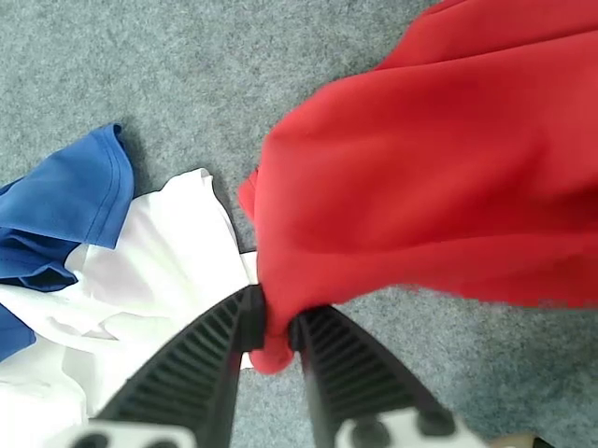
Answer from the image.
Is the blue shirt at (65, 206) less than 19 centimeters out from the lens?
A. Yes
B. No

B

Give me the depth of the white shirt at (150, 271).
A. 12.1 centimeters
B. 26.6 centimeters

B

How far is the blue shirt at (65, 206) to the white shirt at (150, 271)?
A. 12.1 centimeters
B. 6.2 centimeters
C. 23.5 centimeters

B

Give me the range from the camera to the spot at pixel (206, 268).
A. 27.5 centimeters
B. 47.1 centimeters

A

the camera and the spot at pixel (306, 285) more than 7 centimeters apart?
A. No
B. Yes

B

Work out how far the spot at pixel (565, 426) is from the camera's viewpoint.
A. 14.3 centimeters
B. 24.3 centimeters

B

